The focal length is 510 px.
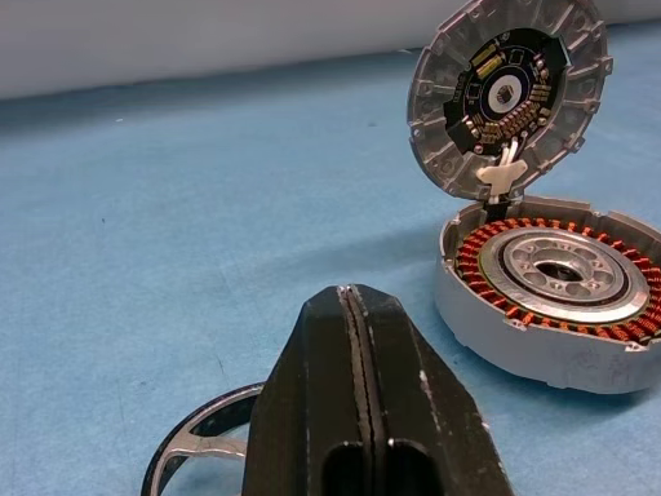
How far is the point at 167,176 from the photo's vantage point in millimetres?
289

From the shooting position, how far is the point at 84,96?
0.37m

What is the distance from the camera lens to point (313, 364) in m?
0.07

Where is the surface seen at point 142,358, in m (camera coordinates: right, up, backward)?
(-0.066, -0.039, -0.177)

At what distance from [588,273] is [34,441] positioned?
7.35 inches

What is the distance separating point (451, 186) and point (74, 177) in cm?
21.1

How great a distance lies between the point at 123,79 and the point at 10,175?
0.14m

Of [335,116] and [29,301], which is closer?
[29,301]

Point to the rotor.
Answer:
(189, 464)

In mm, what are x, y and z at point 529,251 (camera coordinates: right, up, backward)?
(71, -1, -186)

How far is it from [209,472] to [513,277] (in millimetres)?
115

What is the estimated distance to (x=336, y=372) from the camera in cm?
7.2

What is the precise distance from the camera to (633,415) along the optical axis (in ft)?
0.55

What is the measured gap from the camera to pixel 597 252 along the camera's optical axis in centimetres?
18.7

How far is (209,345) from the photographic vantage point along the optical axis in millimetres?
184

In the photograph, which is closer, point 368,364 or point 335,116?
point 368,364

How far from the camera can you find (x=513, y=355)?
16.1 centimetres

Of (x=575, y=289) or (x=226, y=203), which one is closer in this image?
(x=575, y=289)
